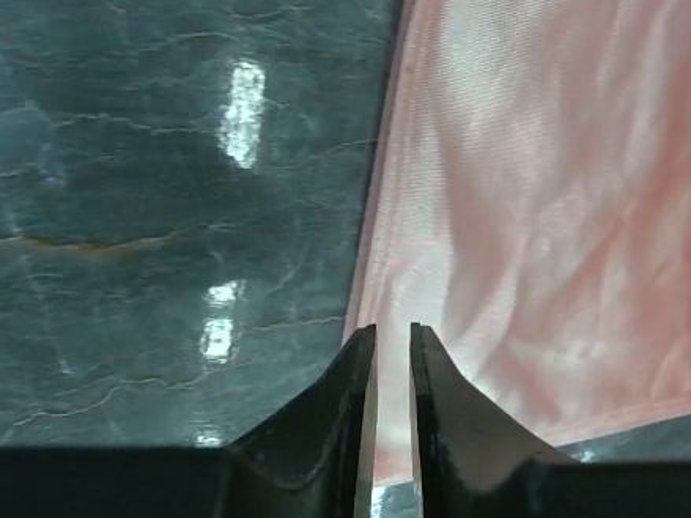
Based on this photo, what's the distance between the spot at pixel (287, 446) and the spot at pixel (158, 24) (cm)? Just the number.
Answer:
9.4
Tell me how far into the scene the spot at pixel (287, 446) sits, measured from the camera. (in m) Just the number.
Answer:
0.081
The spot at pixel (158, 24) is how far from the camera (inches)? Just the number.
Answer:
5.2
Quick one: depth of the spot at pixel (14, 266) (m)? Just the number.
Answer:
0.138
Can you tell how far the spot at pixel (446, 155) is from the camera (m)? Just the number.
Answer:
0.174
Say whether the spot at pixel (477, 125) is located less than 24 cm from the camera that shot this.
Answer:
Yes.
